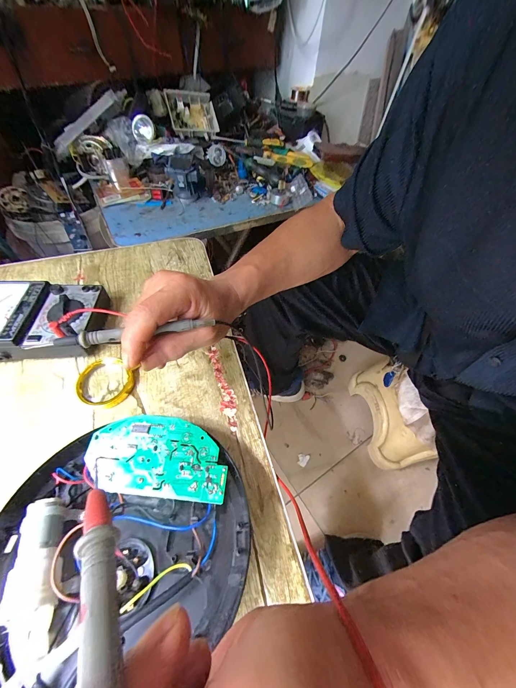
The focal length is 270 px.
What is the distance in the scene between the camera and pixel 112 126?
0.613 m

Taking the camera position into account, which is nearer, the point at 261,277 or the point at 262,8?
the point at 261,277

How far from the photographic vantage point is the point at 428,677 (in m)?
0.100

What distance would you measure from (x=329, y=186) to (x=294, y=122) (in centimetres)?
29.1

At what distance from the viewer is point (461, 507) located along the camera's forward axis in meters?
0.335

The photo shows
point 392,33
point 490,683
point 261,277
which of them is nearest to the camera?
point 490,683

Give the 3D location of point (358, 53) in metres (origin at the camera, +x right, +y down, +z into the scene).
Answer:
(0.293, -0.846, 0.780)

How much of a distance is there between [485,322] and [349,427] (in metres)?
0.610

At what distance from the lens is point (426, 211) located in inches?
10.84

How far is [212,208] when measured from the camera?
0.622m

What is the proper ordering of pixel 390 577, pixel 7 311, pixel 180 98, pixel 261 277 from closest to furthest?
pixel 390 577
pixel 261 277
pixel 7 311
pixel 180 98

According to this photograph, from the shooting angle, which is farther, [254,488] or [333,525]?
[333,525]

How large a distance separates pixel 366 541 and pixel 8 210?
1211 millimetres

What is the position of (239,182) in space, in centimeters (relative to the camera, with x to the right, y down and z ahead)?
(-4.7, -41.5, 69.2)

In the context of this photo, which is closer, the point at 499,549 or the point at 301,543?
the point at 499,549

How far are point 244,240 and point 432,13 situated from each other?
849 millimetres

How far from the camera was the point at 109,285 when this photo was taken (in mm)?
455

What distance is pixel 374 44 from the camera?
2.611 ft

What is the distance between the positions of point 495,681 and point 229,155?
2.916ft

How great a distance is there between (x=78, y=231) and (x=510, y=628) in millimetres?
990

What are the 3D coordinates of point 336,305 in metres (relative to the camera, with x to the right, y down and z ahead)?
(0.133, -0.065, 0.457)

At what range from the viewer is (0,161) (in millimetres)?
769

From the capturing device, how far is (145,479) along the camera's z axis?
26.0 centimetres
